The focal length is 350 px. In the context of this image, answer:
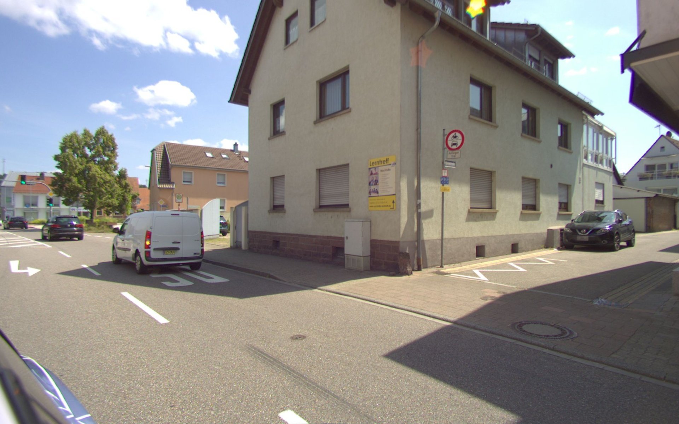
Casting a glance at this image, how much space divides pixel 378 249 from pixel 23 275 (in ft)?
30.8

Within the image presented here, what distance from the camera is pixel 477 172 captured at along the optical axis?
11648 mm

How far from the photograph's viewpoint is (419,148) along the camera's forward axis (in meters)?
9.42

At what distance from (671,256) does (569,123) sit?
772cm

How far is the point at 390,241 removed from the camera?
30.4 ft

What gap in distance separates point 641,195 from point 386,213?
27.2 m

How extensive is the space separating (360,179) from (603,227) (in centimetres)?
1009

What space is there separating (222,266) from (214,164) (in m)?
30.1

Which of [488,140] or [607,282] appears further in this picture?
[488,140]

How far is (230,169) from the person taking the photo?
40.0 meters

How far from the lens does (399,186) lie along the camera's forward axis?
9.03 m

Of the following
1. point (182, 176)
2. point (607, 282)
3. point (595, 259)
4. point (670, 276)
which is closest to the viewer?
point (607, 282)

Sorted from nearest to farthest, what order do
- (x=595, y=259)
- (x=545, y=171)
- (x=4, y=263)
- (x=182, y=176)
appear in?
1. (x=595, y=259)
2. (x=4, y=263)
3. (x=545, y=171)
4. (x=182, y=176)

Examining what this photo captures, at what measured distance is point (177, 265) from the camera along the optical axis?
9281 mm

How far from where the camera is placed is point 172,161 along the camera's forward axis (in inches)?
1462

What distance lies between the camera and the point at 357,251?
9.74 metres

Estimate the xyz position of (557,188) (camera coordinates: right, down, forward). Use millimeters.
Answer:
(9863, -947, 15592)

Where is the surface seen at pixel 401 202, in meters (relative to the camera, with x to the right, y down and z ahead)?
(1.71, -0.19, 8.97)

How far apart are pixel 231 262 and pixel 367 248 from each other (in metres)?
5.19

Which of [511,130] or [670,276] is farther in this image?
[511,130]

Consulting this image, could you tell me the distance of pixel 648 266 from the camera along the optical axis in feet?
32.0

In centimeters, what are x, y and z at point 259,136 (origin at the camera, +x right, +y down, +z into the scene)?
(-321, -308, 1513)

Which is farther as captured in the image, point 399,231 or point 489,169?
point 489,169
